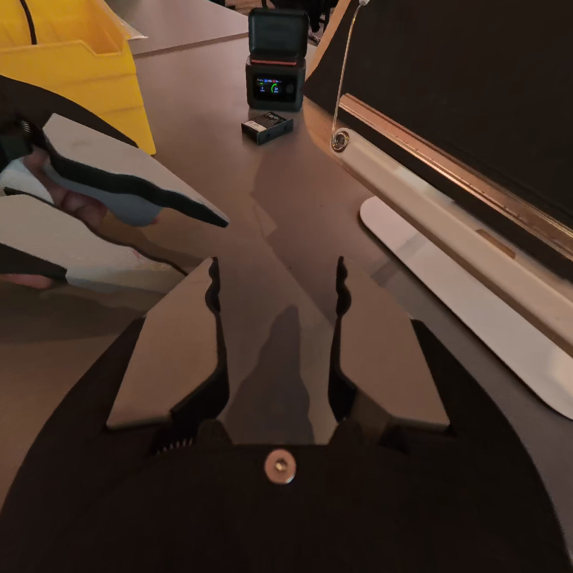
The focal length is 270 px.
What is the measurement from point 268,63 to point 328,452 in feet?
1.357

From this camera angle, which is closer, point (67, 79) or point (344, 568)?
point (344, 568)

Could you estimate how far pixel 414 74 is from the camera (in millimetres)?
141

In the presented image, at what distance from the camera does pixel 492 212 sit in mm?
122

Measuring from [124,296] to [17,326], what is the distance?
0.068m

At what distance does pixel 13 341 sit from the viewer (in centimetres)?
17.2

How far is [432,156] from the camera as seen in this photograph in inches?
5.42

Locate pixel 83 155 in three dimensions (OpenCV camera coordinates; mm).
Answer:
(-104, -67, 132)

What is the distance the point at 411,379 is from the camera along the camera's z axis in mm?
72

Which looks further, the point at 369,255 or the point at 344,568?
the point at 369,255

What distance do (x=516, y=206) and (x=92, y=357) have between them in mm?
245

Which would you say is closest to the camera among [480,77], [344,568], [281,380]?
[344,568]

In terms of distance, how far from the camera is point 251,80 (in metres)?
0.336

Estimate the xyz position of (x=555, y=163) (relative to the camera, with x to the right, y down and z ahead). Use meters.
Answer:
(0.108, -0.049, 0.110)

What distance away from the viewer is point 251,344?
182 mm

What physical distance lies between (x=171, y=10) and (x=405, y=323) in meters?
0.887

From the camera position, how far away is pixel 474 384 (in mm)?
72

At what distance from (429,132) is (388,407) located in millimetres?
140

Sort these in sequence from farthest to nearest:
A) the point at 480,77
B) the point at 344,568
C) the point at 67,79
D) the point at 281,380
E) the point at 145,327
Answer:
the point at 67,79, the point at 281,380, the point at 480,77, the point at 145,327, the point at 344,568

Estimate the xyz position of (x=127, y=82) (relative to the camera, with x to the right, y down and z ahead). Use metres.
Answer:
(-0.140, -0.179, 0.229)

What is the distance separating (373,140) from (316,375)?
0.148m

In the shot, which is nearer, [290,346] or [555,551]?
[555,551]

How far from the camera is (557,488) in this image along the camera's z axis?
0.149 metres
